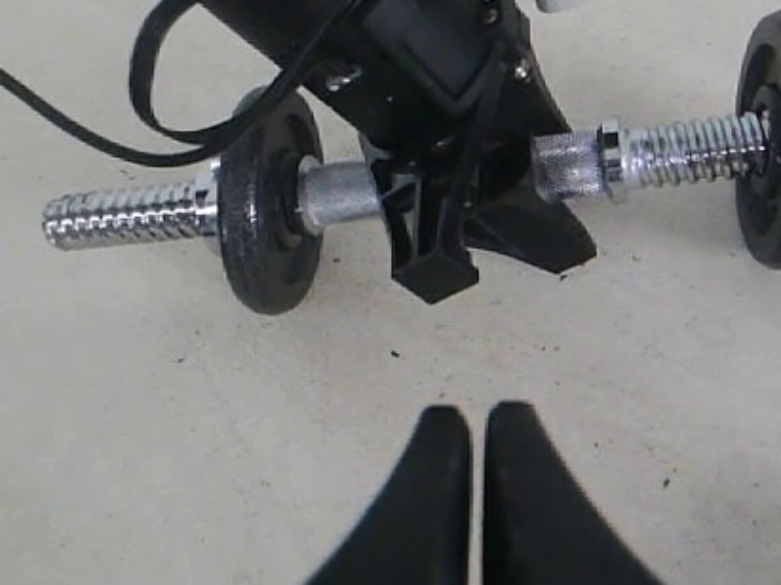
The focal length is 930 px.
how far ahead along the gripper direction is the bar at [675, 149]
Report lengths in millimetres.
Roughly 200 mm.
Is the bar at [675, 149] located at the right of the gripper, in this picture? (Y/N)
Y.
